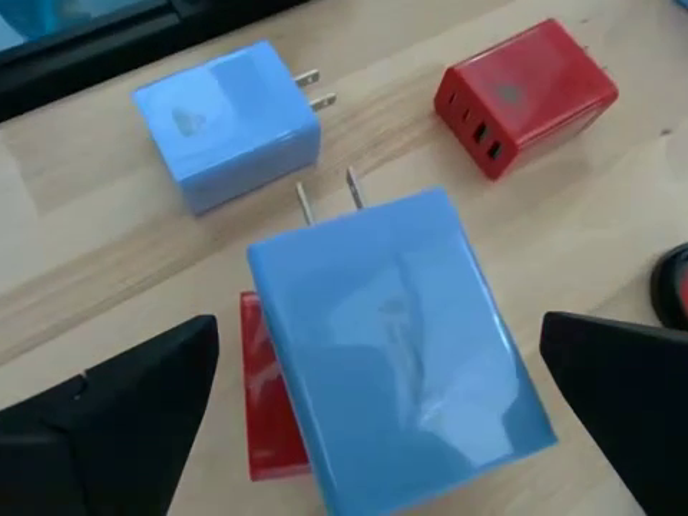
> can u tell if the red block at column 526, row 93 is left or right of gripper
The answer is right.
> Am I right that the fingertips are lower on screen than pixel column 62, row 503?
No.
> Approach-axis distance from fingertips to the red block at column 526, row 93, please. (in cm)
Around 9.6 centimeters forward.
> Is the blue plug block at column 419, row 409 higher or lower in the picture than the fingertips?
In the picture, the blue plug block at column 419, row 409 appears lower than the fingertips.
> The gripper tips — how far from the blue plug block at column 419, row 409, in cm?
Close to 2.8 centimeters.
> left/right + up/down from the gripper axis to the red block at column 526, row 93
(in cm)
Move 6.1 centimeters right and 5.1 centimeters up.
